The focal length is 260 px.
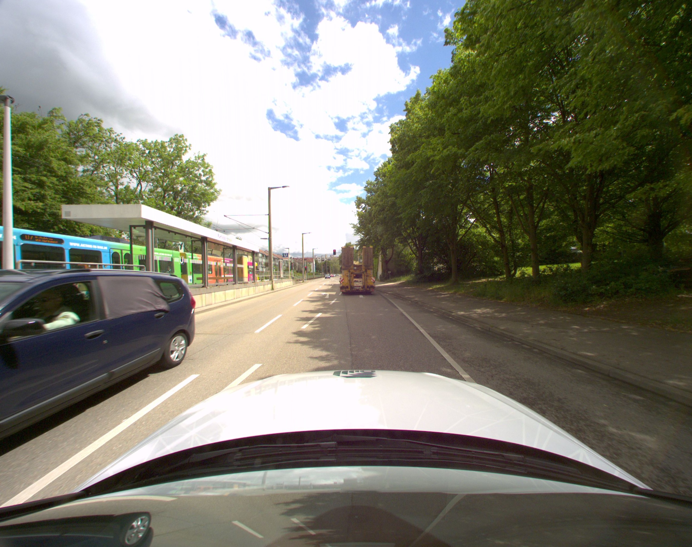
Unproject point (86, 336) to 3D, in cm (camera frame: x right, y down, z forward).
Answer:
(-289, 70, 283)

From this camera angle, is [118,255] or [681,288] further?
[118,255]

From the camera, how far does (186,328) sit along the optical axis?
4.71 meters

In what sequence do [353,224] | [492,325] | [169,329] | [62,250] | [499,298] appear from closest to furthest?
[169,329] → [492,325] → [499,298] → [62,250] → [353,224]

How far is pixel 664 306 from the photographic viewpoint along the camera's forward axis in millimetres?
6403

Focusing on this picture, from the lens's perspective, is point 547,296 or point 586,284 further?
point 547,296

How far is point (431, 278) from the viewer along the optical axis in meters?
25.6

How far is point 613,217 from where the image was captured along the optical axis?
50.8 feet

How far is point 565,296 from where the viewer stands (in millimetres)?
8553

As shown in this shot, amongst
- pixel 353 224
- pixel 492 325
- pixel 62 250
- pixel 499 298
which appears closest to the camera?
pixel 492 325

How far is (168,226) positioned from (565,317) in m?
13.1

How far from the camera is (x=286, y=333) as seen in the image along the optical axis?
266 inches

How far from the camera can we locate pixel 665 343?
15.1ft

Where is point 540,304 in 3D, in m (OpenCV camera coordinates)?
(6.72, 1.14, 9.18)

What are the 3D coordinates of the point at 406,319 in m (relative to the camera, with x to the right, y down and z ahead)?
(1.86, 1.57, 8.66)

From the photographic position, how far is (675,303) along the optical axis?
6.38 meters

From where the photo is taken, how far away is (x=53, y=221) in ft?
48.6

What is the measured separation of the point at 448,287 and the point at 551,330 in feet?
40.8

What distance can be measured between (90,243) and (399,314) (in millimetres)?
14737

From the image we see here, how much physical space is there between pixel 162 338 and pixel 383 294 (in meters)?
16.3

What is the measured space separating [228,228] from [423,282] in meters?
18.9

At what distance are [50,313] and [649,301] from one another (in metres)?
12.4

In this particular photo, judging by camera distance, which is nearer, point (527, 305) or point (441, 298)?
point (527, 305)
